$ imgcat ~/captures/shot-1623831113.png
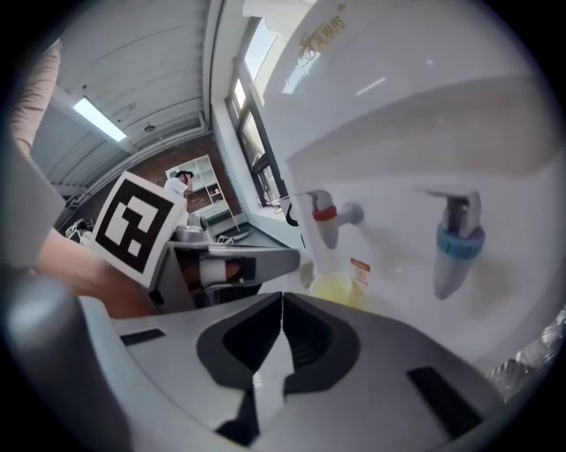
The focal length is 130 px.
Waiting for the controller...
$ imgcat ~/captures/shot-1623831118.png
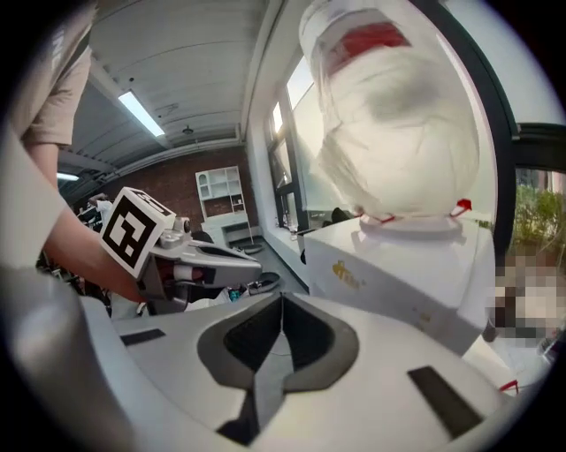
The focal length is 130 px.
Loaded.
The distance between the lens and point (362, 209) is 0.2 m.
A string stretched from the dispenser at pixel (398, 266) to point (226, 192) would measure 3.3 m.
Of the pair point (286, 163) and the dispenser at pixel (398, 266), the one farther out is point (286, 163).
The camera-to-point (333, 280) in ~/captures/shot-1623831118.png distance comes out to 0.2 m.
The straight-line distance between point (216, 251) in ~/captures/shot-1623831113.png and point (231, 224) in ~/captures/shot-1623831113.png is 3.3 m.
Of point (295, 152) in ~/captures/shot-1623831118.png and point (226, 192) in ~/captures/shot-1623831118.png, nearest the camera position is point (295, 152) in ~/captures/shot-1623831118.png.
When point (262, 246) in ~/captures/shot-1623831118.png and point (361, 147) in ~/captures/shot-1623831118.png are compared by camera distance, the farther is point (262, 246) in ~/captures/shot-1623831118.png.
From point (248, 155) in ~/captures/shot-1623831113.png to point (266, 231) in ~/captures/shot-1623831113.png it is 1.4 m.
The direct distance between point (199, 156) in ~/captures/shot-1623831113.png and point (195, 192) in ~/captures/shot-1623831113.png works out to 0.8 m.
